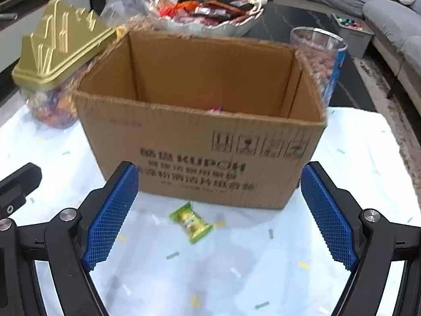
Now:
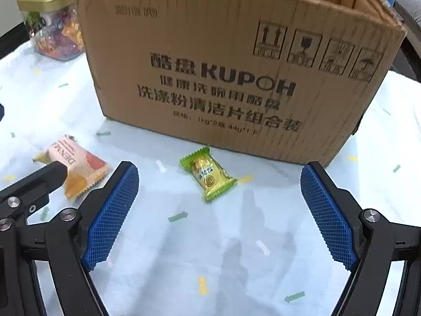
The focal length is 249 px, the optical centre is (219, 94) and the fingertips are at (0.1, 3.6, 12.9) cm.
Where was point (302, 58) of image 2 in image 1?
[247, 150]
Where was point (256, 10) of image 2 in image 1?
[210, 125]
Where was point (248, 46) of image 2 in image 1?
[207, 145]
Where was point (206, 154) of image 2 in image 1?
[188, 209]
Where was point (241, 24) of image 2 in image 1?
[200, 133]
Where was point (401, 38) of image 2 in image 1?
[322, 129]
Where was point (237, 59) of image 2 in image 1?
[201, 152]
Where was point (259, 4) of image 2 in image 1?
[211, 122]
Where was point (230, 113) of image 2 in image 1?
[202, 182]
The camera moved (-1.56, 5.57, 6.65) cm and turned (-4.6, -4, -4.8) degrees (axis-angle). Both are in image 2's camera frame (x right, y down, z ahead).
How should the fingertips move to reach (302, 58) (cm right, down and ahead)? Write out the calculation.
Same point in image 1: (247, 150)
Lens distortion: small
Corrected for the turn = (247, 150) rotated by (4.6, 4, 4.8) degrees = (260, 133)
Disparity in y = 133 − 58 = 75 px
Pixels from centre = 133 − 94 = 39 px
Depth = (focal length × move down − pixels from centre × move ahead) ÷ disparity = (249 × 5.57 − 39 × 6.65) ÷ 75 = (1386.93 − 259.35) ÷ 75 = 1127.58 ÷ 75 = 15.0 cm
Right of the camera ≈ 5.3 cm
Down from the camera ≈ -2.3 cm
Offset = (right, down, depth) − fingertips = (5.3, -2.3, 15.0) − (0.1, 3.6, 12.9) = (5.2, -5.9, 2.1) cm
Between the fingers? no
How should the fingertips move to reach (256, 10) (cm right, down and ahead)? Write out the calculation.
Same point in image 1: (210, 125)
Lens distortion: small
Corrected for the turn = (210, 125) rotated by (4.6, 4, 4.8) degrees = (226, 105)
Disparity in y = 105 − 10 = 95 px
Pixels from centre = 105 − 94 = 11 px
Depth = (focal length × move down − pixels from centre × move ahead) ÷ disparity = (249 × 5.57 − 11 × 6.65) ÷ 95 = (1386.93 − 73.15) ÷ 95 = 1313.78 ÷ 95 = 13.8 cm
Right of the camera ≈ 2.2 cm
Down from the camera ≈ -4.9 cm
Offset = (right, down, depth) − fingertips = (2.2, -4.9, 13.8) − (0.1, 3.6, 12.9) = (2.1, -8.5, 0.9) cm
Between the fingers? no
